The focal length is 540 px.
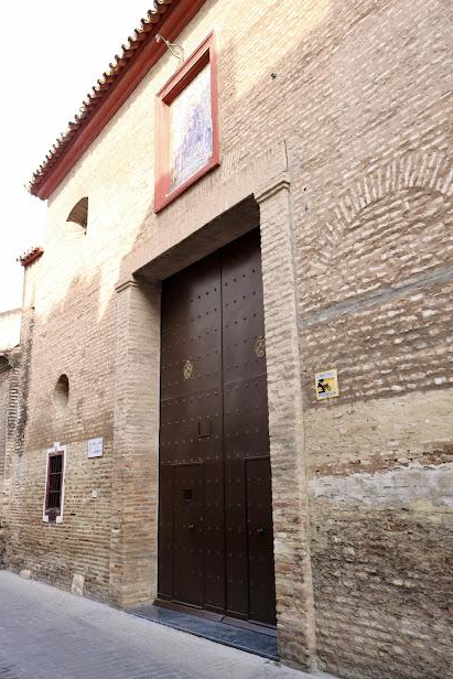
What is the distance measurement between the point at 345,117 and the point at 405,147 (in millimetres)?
770

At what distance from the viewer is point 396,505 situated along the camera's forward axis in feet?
12.2

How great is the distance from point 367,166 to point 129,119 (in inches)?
202

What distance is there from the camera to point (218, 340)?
21.1 feet

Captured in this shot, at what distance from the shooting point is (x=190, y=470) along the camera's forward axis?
6.52 meters

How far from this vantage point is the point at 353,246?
14.3ft

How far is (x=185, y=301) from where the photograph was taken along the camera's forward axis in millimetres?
7218

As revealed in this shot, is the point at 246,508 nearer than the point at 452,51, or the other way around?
the point at 452,51

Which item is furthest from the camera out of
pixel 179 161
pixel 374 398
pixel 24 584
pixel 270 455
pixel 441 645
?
pixel 24 584

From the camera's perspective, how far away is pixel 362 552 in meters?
3.89

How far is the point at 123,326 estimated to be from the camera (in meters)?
7.44

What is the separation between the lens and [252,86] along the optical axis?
5.78 m

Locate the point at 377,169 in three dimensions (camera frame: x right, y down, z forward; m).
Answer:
(1.19, -1.35, 4.27)

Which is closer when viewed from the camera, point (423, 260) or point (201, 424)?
point (423, 260)

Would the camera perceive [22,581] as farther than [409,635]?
Yes

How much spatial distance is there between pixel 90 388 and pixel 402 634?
5640 mm

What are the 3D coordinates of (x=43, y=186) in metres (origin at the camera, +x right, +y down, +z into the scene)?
(-3.74, -3.12, 11.07)

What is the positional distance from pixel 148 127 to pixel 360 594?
21.6 feet

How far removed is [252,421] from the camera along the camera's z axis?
5677 millimetres

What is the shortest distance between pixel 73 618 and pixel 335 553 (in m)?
3.47

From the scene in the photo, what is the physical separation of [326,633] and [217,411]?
8.97ft

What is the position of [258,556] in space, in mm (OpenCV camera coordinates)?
(310, 2099, 5268)

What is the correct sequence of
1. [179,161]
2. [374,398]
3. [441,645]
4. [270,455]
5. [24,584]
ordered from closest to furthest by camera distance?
[441,645], [374,398], [270,455], [179,161], [24,584]
